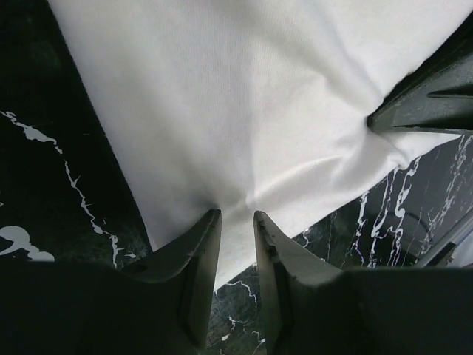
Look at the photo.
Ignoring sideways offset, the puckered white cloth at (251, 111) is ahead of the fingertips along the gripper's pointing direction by 3.2 cm.
